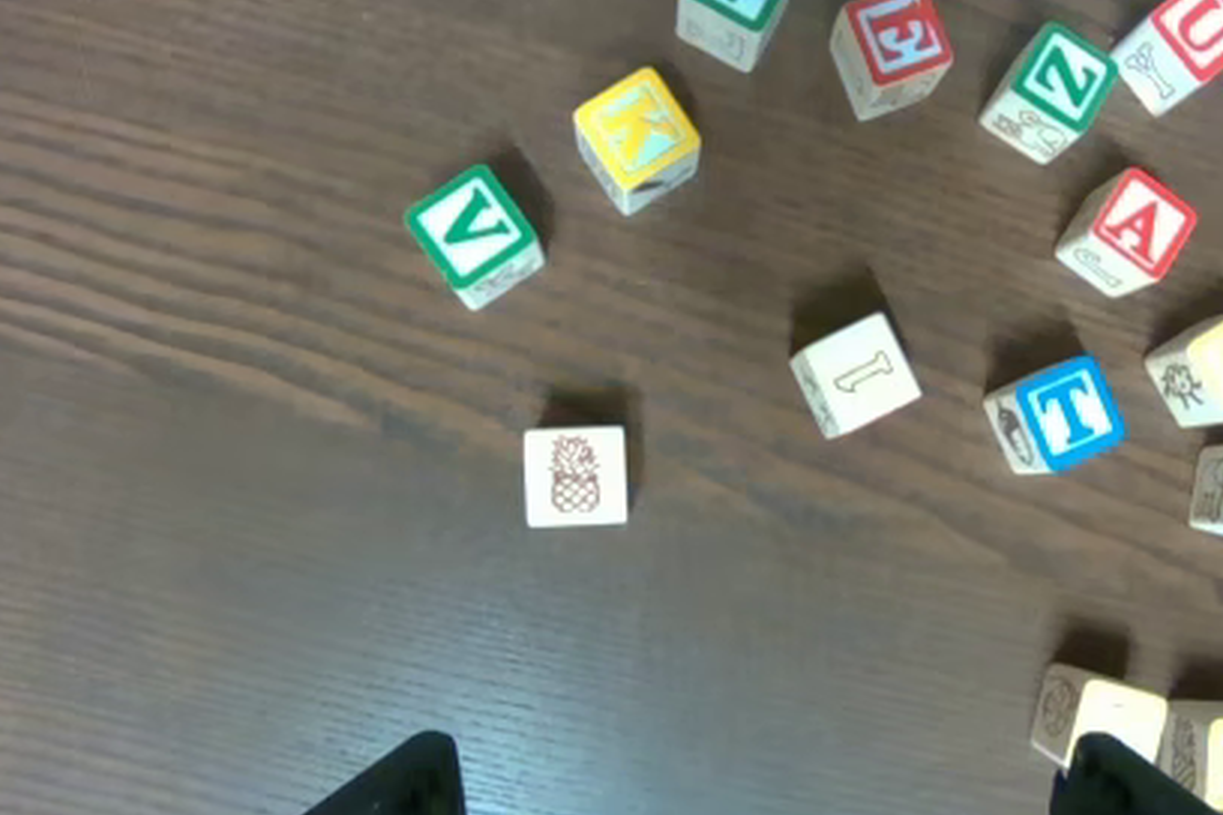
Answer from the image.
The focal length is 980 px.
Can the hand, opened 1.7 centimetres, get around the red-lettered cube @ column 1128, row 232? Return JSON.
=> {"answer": false}
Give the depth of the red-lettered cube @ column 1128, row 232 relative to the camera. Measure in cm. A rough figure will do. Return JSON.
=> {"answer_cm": 32}
